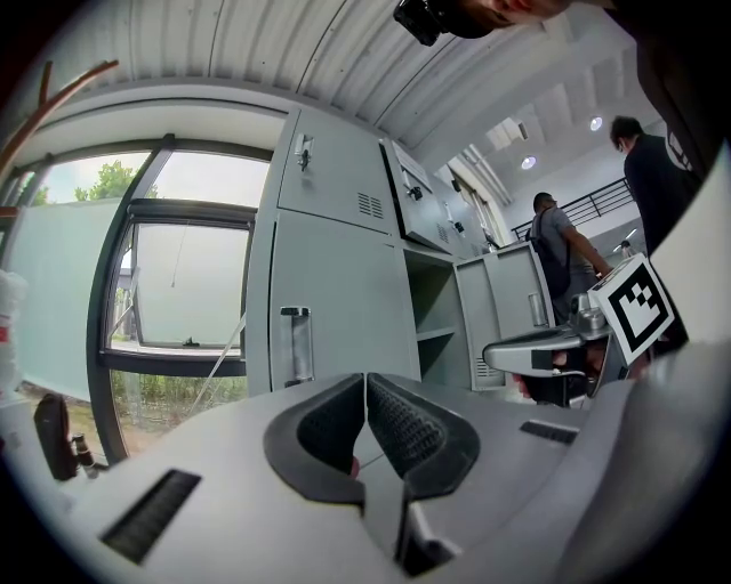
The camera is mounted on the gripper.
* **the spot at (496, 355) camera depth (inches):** 5.6
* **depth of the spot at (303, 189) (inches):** 12.3
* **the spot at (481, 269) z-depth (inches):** 19.6
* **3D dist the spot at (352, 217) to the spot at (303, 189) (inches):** 4.7
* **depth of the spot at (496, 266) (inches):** 18.2
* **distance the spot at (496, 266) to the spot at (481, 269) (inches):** 1.9
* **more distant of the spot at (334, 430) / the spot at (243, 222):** spot at (243, 222)
